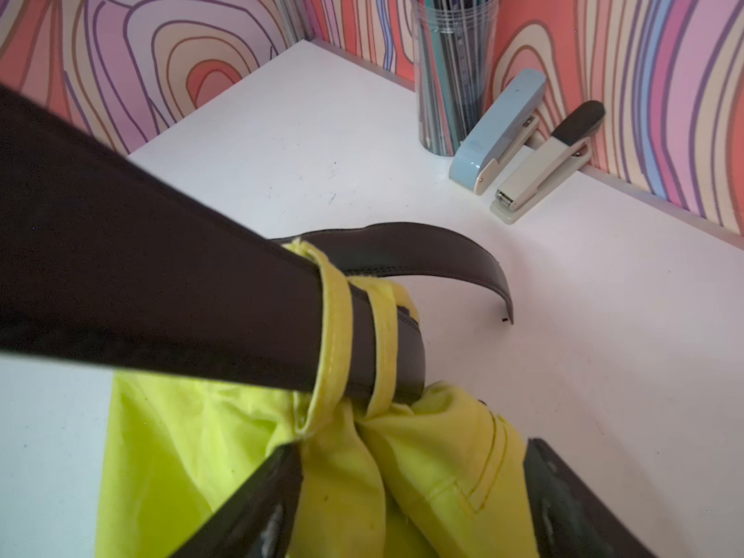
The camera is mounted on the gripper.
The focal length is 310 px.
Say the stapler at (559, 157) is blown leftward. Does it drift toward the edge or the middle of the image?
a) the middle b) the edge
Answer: a
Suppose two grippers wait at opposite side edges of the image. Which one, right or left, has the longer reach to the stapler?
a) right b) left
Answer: b
